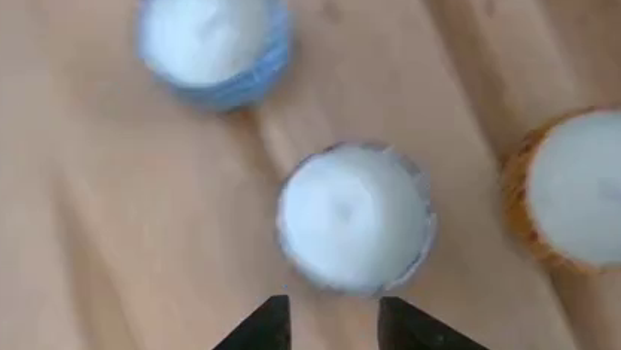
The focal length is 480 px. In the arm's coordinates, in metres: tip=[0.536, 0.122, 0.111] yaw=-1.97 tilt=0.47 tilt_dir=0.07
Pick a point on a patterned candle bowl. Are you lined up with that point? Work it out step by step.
Patterned candle bowl: pixel (355, 219)
Where the gripper would land: (376, 288)
Error right in the image ~ -0.006 m
Error up in the image ~ 0.027 m
Image right, in the arm's axes = (cos(yaw), sin(yaw)) = (cos(-1.97), sin(-1.97)) = (-0.389, -0.921)
Image up, in the arm's axes = (-sin(yaw), cos(yaw)) = (0.921, -0.389)
Move = error right * image right + error up * image up = -0.006 * (-0.389, -0.921) + 0.027 * (0.921, -0.389) = (0.027, -0.005) m
New position = tip + move = (0.536, 0.122) + (0.027, -0.005) = (0.563, 0.117) m
Distance to move = sqrt(0.027**2 + (-0.005)**2) = 0.027 m
Lined up (within 0.02 m)? 0.027 >= 0.02, so no
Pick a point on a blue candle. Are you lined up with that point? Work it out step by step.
Blue candle: pixel (213, 30)
Where the gripper would land: (376, 288)
Error right in the image ~ -0.062 m
Error up in the image ~ 0.104 m
Image right, in the arm's axes = (cos(yaw), sin(yaw)) = (cos(-1.97), sin(-1.97)) = (-0.389, -0.921)
Image up, in the arm's axes = (-sin(yaw), cos(yaw)) = (0.921, -0.389)
Move = error right * image right + error up * image up = -0.062 * (-0.389, -0.921) + 0.104 * (0.921, -0.389) = (0.120, 0.017) m
New position = tip + move = (0.536, 0.122) + (0.120, 0.017) = (0.656, 0.139) m
Distance to move = sqrt(0.120**2 + 0.017**2) = 0.121 m
Lined up (within 0.02 m)? 0.121 >= 0.02, so no
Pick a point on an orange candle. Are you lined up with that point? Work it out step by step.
Orange candle: pixel (597, 186)
Where the gripper would land: (376, 288)
Error right in the image ~ 0.080 m
Error up in the image ~ 0.038 m
Image right, in the arm's axes = (cos(yaw), sin(yaw)) = (cos(-1.97), sin(-1.97)) = (-0.389, -0.921)
Image up, in the arm's axes = (-sin(yaw), cos(yaw)) = (0.921, -0.389)
Move = error right * image right + error up * image up = 0.080 * (-0.389, -0.921) + 0.038 * (0.921, -0.389) = (0.004, -0.088) m
New position = tip + move = (0.536, 0.122) + (0.004, -0.088) = (0.540, 0.034) m
Distance to move = sqrt(0.004**2 + (-0.088)**2) = 0.088 m
Lined up (within 0.02 m)? 0.088 >= 0.02, so no
